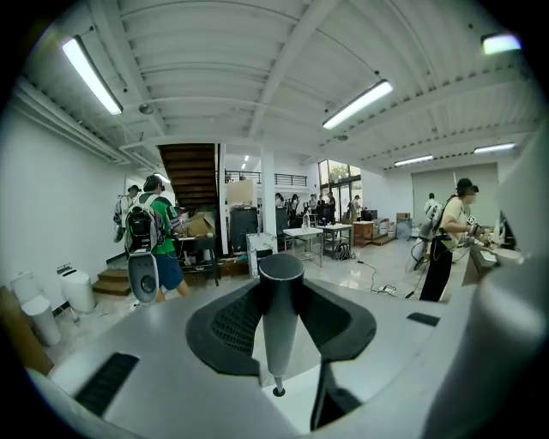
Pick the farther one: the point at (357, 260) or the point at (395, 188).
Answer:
the point at (395, 188)
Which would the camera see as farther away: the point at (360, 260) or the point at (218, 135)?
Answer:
the point at (360, 260)
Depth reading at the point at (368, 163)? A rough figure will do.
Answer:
4.0 m
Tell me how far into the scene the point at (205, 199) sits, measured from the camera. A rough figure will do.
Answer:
3.8 m
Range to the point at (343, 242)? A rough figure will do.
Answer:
3.1 m
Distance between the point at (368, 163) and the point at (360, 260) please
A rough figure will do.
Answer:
3.5 m
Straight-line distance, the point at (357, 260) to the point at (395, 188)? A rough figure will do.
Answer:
4.1 m
